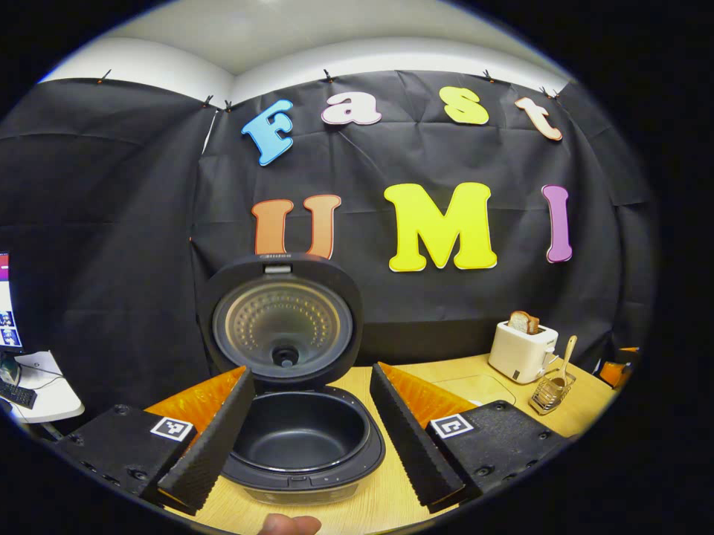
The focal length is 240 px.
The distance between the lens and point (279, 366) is 298 millimetres.
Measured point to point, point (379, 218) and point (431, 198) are 170 millimetres apart.
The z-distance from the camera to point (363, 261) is 681 millimetres.
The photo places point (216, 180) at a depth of 752 millimetres.
